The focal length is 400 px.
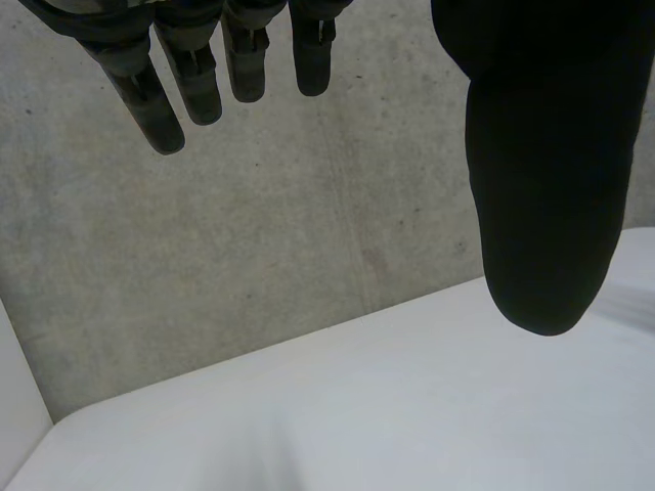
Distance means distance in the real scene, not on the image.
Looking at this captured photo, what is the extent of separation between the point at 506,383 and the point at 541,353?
0.246 ft

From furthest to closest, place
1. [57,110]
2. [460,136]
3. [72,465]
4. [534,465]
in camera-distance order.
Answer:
1. [460,136]
2. [57,110]
3. [72,465]
4. [534,465]

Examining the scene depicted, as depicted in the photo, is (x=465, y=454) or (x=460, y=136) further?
(x=460, y=136)

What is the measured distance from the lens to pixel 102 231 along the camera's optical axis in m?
0.64

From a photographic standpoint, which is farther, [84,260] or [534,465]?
[84,260]

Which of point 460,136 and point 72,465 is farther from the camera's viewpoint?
point 460,136

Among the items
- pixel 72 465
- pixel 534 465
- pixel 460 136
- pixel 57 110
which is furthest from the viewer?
pixel 460 136

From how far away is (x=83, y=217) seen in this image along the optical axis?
628mm

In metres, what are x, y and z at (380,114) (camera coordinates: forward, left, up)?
(0.723, -0.093, 0.243)

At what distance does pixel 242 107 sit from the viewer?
2.176 feet

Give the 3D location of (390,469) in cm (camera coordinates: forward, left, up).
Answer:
(37.3, -5.8, -20.6)

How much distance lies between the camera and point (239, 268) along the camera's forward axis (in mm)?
699

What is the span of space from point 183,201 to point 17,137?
0.25 m

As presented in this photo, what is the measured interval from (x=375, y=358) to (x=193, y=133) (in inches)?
17.95

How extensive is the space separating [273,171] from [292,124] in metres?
0.09

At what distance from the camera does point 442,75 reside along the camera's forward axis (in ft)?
2.44

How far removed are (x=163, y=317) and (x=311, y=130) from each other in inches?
16.09

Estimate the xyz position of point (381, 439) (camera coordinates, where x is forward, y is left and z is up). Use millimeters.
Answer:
(414, -55, -198)

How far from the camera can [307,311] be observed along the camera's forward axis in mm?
739

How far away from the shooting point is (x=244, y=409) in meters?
0.54

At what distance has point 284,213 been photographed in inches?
27.73

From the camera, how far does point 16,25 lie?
1.888ft

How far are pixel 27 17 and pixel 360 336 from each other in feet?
2.28
